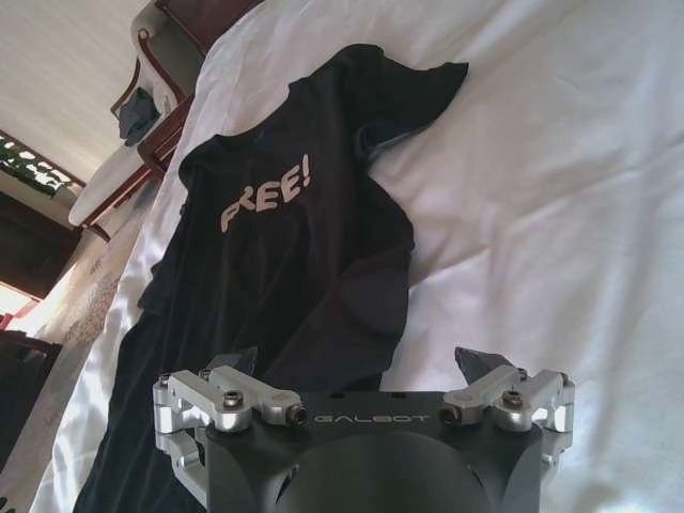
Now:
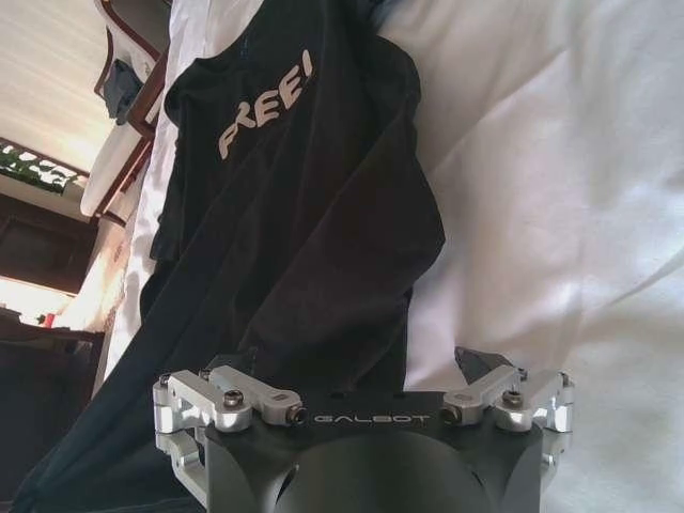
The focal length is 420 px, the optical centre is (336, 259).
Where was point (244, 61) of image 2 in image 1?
[257, 150]
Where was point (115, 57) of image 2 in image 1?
[139, 85]
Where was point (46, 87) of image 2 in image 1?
[65, 97]
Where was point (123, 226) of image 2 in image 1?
[107, 240]
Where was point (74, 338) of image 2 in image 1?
[27, 345]
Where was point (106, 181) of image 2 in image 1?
[101, 195]
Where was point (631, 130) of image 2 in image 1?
[515, 321]
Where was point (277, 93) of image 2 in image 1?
[278, 185]
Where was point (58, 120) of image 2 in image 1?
[68, 129]
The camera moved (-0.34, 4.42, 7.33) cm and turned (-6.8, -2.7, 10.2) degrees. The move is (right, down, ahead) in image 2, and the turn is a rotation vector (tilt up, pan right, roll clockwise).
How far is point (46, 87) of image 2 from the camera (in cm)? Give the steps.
Same point in image 1: (65, 97)
Lens distortion: small
Without the rotation = (65, 97) rotated by (6.8, 2.7, -10.2) degrees = (51, 94)
Shift in y = 94 − 87 = 7 px, too small to triangulate
Depth by eye ≈ 348.6 cm
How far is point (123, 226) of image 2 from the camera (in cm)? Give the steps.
Same point in image 1: (107, 240)
Lens distortion: small
Without the rotation = (107, 240) rotated by (6.8, 2.7, -10.2) degrees = (126, 230)
Shift in y = 230 − 226 = 4 px, too small to triangulate
Depth by eye ≈ 386.6 cm
